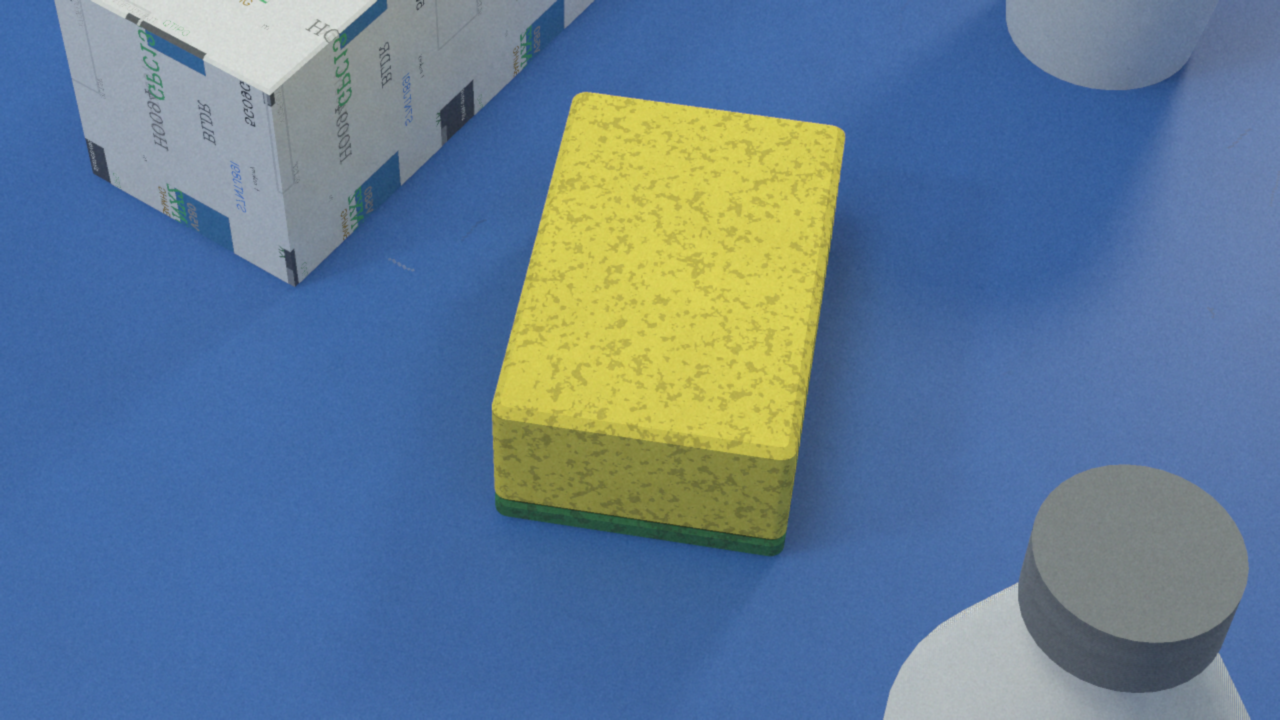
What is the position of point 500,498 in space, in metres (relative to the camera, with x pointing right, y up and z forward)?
(-0.032, -0.032, 0.541)

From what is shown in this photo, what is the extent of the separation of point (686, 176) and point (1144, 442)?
0.128m

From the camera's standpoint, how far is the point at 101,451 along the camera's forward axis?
554 mm

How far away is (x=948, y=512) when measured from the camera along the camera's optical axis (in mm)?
549

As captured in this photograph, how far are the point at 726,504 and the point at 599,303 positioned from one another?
5.5cm

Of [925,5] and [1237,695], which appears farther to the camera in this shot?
[925,5]

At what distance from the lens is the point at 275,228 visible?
1.882ft

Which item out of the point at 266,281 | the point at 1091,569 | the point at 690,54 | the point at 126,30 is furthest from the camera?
the point at 690,54

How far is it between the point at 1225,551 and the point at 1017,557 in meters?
0.219

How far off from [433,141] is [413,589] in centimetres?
13.8

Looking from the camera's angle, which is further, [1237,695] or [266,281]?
[266,281]

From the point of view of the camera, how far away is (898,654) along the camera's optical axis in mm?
524

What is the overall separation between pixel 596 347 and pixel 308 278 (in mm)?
100

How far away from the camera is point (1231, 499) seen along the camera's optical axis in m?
0.554

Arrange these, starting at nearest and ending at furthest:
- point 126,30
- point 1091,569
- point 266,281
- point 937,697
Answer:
point 1091,569
point 937,697
point 126,30
point 266,281

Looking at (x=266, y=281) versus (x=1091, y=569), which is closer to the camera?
(x=1091, y=569)

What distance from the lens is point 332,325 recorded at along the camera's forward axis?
0.581 m

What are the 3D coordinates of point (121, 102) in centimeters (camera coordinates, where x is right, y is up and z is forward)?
(-12.9, 6.4, 57.7)

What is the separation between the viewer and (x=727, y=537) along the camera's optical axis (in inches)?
21.12

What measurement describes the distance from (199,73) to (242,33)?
1.4cm

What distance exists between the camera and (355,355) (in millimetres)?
575

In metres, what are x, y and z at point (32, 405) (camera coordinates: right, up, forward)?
(-0.147, -0.011, 0.562)

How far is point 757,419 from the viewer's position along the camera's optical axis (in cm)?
51.5
